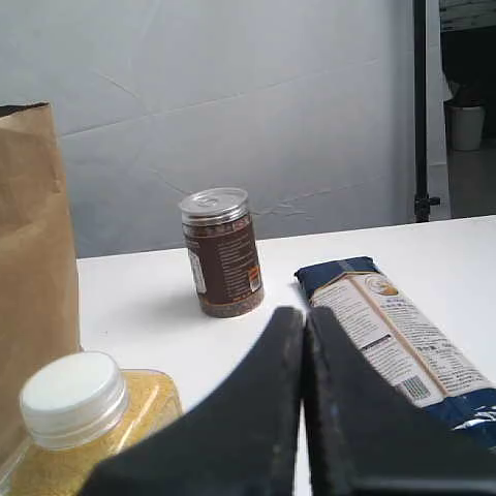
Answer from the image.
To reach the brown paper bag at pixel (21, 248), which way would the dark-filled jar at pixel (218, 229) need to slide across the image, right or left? Left.
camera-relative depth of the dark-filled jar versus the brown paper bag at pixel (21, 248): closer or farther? Farther.
